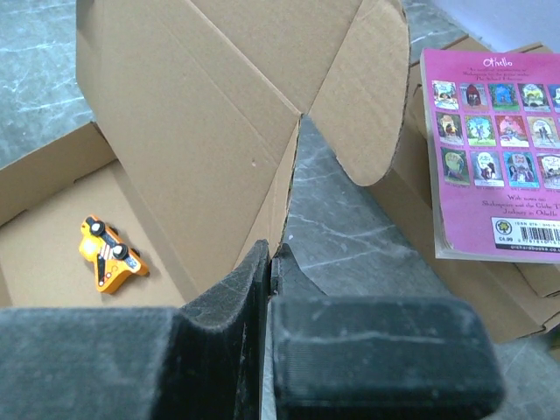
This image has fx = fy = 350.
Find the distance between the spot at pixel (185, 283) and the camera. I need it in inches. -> About 13 inches from the camera.
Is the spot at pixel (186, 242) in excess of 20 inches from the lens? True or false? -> False.
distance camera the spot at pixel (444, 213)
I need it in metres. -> About 0.24 metres from the camera.
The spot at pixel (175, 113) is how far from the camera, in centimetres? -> I'd estimate 23 centimetres.
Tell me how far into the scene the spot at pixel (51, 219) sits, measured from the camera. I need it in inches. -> 15 inches, roughly.
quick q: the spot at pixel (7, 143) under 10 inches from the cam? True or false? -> False.
